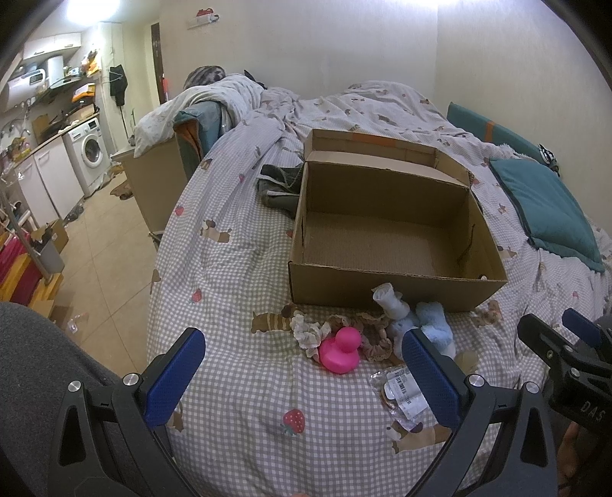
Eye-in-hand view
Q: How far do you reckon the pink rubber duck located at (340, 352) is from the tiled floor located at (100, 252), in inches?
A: approx 65.1in
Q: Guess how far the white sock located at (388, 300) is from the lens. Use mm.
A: Approximately 229mm.
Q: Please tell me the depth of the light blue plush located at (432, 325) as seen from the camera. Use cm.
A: Looks like 23.0cm.
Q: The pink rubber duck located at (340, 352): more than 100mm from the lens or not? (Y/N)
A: Y
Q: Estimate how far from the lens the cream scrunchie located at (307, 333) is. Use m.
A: The depth is 0.242m.
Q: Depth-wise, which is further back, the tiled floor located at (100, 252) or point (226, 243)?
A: That would be the tiled floor located at (100, 252).
